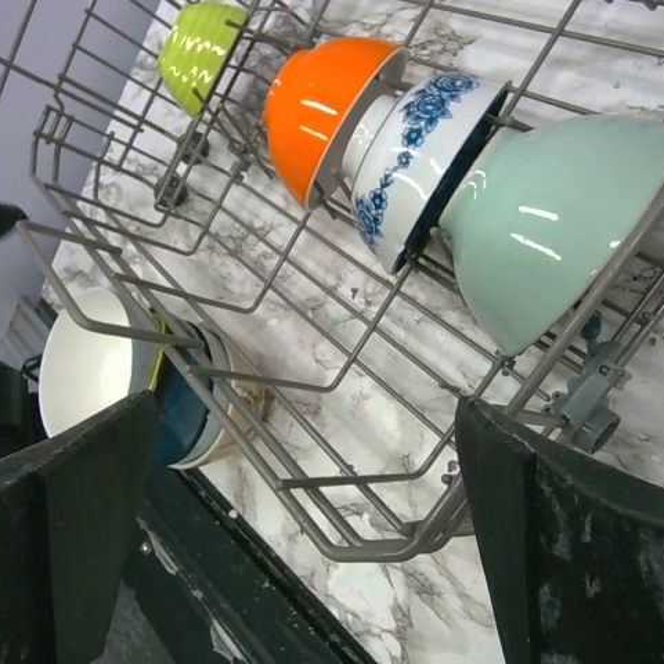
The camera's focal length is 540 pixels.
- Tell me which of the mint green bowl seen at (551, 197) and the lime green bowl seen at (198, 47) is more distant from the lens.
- The lime green bowl
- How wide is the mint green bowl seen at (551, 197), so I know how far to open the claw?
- 96 mm
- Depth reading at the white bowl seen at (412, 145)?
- 254 mm
